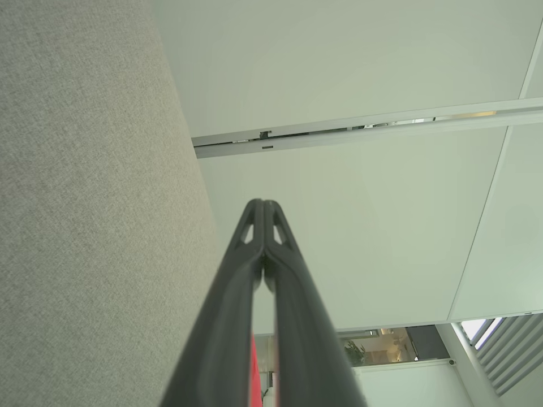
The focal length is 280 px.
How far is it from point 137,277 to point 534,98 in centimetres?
103.7

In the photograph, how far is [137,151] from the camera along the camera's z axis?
27.2 centimetres

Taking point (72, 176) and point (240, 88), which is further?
point (240, 88)

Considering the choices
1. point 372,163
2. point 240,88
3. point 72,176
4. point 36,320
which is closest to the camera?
point 36,320

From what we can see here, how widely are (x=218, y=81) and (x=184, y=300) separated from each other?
2.026ft

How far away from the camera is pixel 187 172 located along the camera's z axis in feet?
1.349

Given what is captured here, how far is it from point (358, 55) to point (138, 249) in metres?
0.721

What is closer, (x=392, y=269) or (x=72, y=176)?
(x=72, y=176)

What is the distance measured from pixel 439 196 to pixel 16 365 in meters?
1.060

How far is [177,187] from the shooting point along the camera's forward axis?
1.217 ft

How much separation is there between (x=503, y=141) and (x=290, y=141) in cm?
62.2

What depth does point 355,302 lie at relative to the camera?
124.5 cm

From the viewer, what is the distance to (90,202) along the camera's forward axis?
20.7cm

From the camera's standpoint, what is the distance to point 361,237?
1045 millimetres

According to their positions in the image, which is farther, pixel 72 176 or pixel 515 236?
pixel 515 236

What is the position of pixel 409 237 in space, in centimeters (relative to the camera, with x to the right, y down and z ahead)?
(50.0, 12.3, 103.2)

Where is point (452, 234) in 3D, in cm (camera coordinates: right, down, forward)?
(63.8, 11.0, 100.5)

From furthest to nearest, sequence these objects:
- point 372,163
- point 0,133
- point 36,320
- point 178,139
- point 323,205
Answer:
point 323,205 → point 372,163 → point 178,139 → point 36,320 → point 0,133

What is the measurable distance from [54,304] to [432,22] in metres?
0.893

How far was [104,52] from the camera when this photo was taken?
230mm

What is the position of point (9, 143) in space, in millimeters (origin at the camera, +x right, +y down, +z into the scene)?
(-152, -35, 145)

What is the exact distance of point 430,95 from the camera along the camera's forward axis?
76.9 centimetres

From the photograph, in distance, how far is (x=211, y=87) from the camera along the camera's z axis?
2.512 ft
